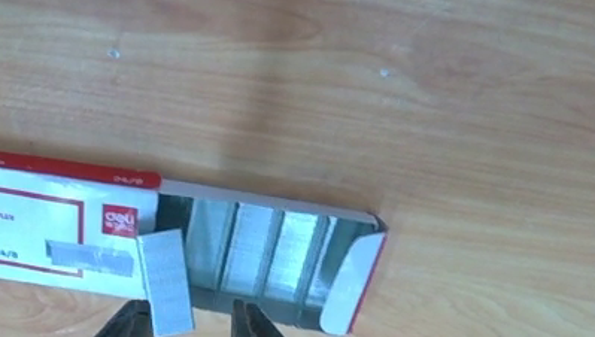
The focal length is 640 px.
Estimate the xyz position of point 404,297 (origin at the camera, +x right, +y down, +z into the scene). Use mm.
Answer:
(32, 40, 201)

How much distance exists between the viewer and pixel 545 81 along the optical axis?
0.172m

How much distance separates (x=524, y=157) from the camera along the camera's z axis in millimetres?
181

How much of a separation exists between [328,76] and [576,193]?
0.075 meters

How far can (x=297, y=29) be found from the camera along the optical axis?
0.164m

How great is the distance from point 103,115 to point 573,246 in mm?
137

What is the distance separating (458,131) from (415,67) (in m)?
0.022

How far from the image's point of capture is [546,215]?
0.622 ft

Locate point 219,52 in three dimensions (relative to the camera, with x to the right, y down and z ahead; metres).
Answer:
(-0.020, -0.029, 0.166)

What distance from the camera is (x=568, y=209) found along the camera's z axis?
0.189 meters

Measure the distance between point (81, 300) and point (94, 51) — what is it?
0.084 meters

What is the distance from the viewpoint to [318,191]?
7.28 inches

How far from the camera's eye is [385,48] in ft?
0.548

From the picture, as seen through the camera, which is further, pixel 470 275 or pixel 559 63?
pixel 470 275

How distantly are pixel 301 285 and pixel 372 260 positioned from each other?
0.022 meters

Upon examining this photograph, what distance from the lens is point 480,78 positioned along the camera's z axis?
171 millimetres

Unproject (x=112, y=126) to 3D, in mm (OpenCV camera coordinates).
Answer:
(-51, -12, 173)

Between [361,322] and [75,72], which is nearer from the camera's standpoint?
[75,72]

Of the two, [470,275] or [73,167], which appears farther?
[470,275]

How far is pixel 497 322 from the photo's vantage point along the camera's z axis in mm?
207

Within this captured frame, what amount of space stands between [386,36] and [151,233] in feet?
0.262
